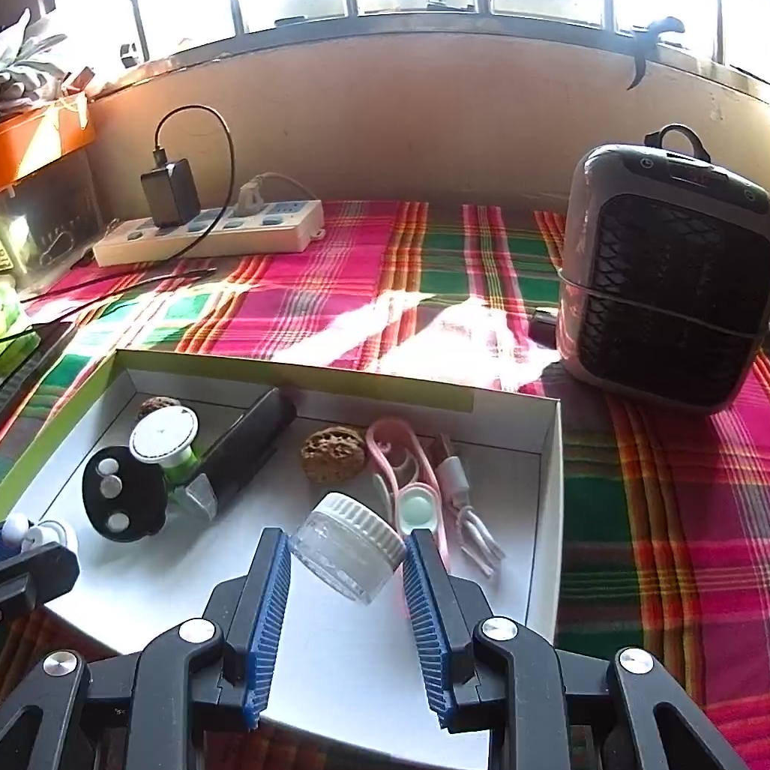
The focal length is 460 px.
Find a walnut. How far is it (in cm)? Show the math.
Location: (334, 453)
Opposite edges: (300, 460), (365, 449)
Size in pixels = sqrt((365 - 300)^2 + (460 - 449)^2) = 66 px
Actual size ≈ 2.8 cm
Depth = focal length * actual size / size in pixels = 460 * 2.8 / 66 = 19.5 cm
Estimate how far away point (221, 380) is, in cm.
23.7
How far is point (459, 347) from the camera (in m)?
0.268
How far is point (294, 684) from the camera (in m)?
0.147
